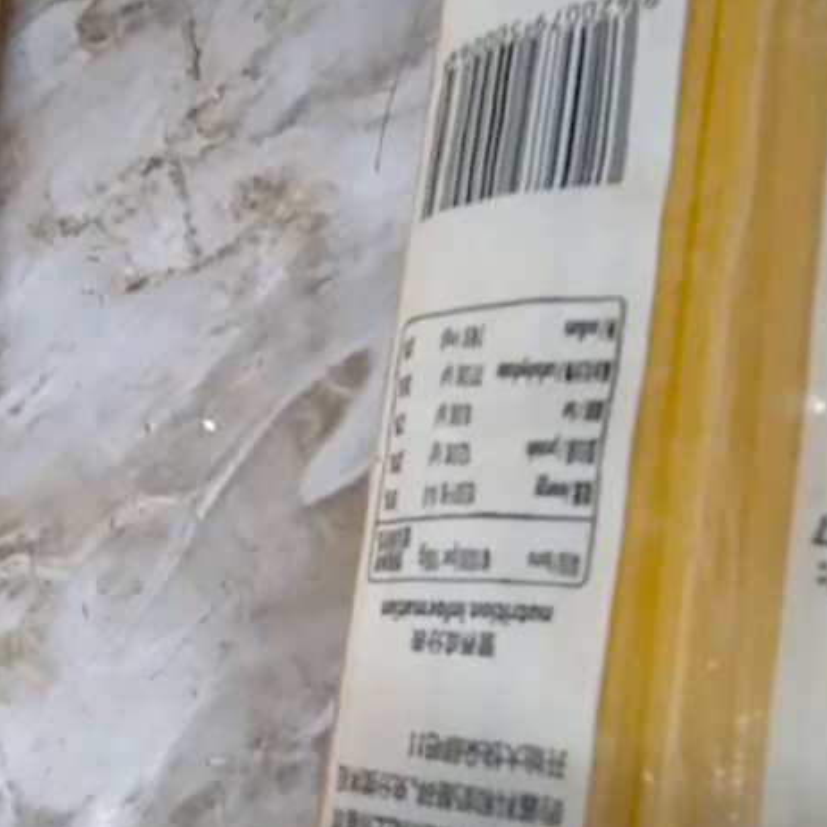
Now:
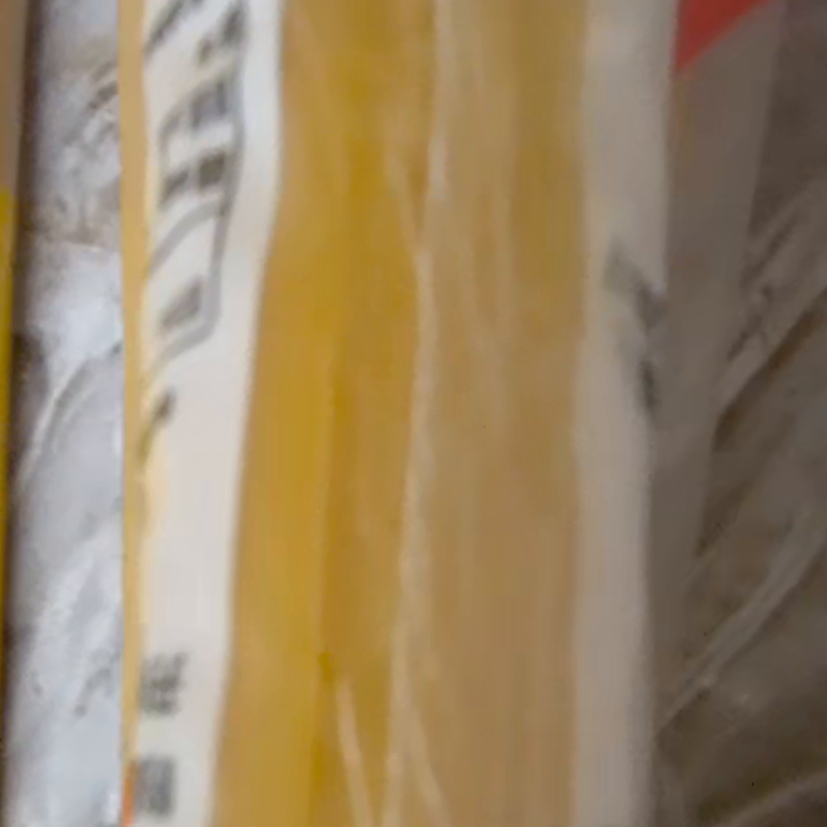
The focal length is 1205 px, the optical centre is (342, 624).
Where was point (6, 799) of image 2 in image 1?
out of view
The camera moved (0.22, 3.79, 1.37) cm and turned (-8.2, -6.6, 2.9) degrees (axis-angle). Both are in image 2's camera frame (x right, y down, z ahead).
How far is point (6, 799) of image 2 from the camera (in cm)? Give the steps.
In image 1: out of view, so can't triangulate
Depth ≈ 18.3 cm
